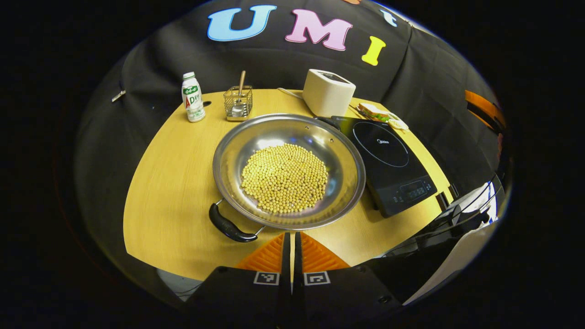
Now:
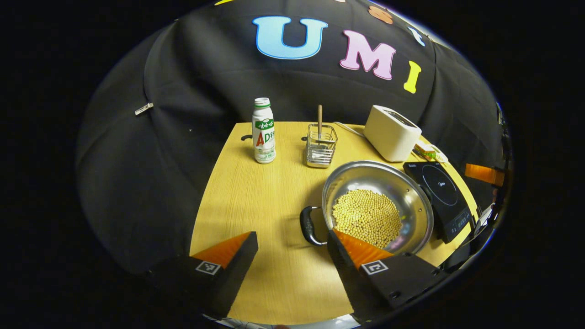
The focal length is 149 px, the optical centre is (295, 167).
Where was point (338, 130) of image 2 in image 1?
[276, 93]
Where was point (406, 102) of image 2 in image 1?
[366, 73]
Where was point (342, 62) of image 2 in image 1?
[287, 36]
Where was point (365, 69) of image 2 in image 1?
[313, 41]
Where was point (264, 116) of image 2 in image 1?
[189, 84]
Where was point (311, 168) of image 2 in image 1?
[231, 122]
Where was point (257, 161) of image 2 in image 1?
[189, 121]
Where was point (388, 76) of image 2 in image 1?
[341, 48]
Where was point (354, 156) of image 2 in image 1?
[279, 113]
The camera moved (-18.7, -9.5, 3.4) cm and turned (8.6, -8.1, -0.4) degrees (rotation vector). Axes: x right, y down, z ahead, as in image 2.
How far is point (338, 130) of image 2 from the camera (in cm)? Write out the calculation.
In image 1: (276, 93)
Lens distortion: too large to triangulate
Depth: about 62.5 cm
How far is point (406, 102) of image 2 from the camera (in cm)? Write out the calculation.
In image 1: (366, 73)
Lens distortion: too large to triangulate
Depth: about 68.8 cm
